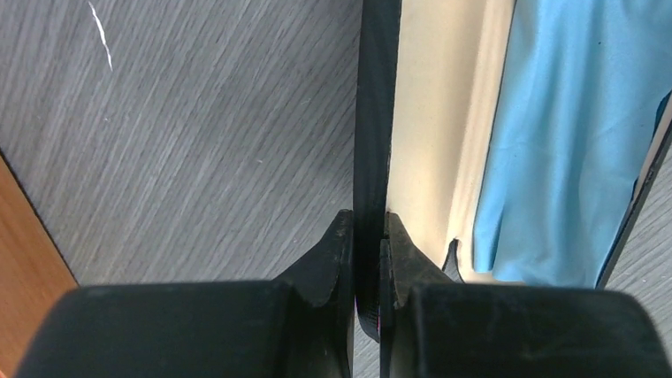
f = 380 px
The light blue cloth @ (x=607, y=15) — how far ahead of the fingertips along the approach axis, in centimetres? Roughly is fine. 5
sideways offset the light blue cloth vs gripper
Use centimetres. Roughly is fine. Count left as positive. -9
